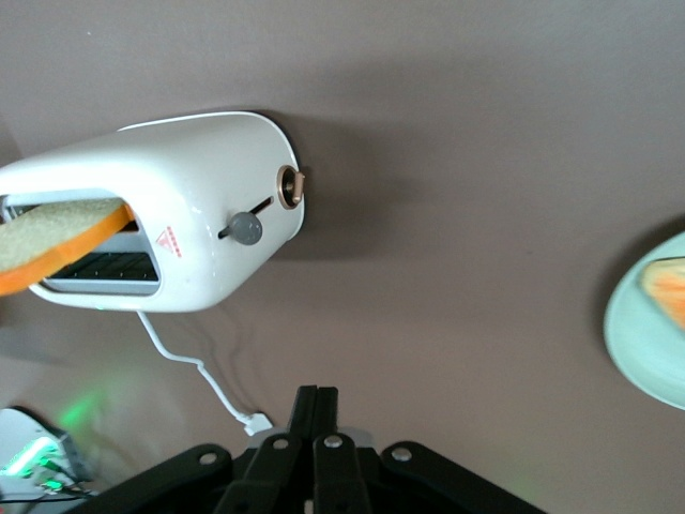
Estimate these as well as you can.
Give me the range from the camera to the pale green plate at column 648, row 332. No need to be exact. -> 36 cm
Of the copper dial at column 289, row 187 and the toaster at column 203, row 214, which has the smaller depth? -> the toaster
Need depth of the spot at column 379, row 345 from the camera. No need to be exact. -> 48 cm
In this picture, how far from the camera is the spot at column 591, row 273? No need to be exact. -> 36 cm
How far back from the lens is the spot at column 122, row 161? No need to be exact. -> 27 cm
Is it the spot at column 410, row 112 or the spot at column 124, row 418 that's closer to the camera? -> the spot at column 410, row 112
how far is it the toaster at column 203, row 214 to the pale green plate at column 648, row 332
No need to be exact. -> 38 cm
